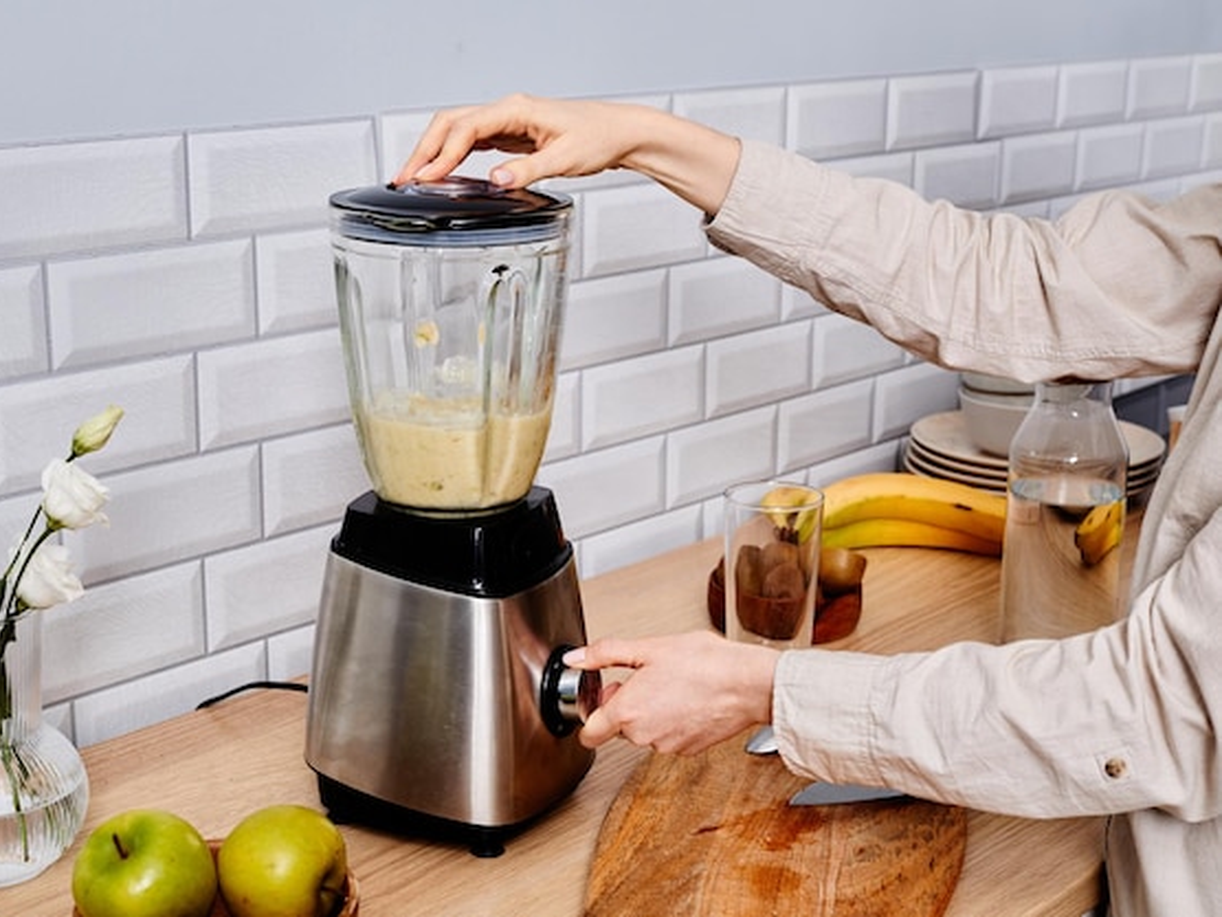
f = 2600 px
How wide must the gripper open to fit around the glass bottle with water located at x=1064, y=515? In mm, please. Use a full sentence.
The true width of the glass bottle with water located at x=1064, y=515 is 84mm.
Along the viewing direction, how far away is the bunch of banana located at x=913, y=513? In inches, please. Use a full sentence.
The distance from the camera to the bunch of banana located at x=913, y=513 is 83.8in.
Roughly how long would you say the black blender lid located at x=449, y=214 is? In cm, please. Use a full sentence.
Tip to tip, the black blender lid located at x=449, y=214 measures about 13.6cm.
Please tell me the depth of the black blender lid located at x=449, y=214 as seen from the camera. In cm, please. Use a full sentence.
In this image, the depth of the black blender lid located at x=449, y=214 is roughly 150.4cm.
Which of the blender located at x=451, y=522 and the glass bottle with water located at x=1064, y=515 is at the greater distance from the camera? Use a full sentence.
When the blender located at x=451, y=522 and the glass bottle with water located at x=1064, y=515 are compared by camera distance, the farther is the glass bottle with water.
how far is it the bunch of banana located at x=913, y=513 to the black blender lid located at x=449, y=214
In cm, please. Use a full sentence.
Going straight from the bunch of banana located at x=913, y=513 to the black blender lid located at x=449, y=214 covers 74.4cm.
